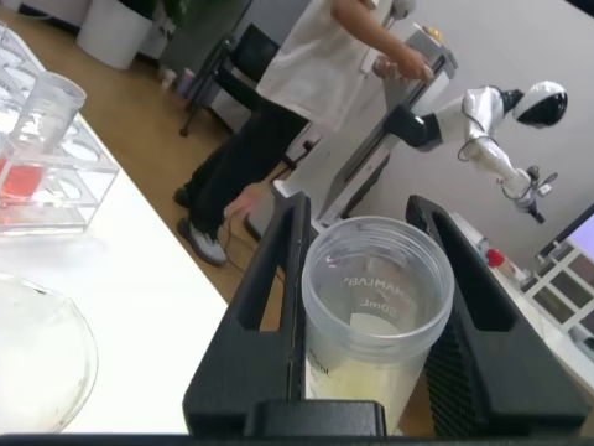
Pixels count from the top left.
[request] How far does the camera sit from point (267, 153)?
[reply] 160.2 cm
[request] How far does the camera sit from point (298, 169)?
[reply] 210.5 cm
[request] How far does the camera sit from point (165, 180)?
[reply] 207.8 cm
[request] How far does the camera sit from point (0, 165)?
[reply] 31.4 cm
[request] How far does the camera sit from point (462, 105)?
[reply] 153.4 cm
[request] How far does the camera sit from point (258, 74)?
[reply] 298.9 cm
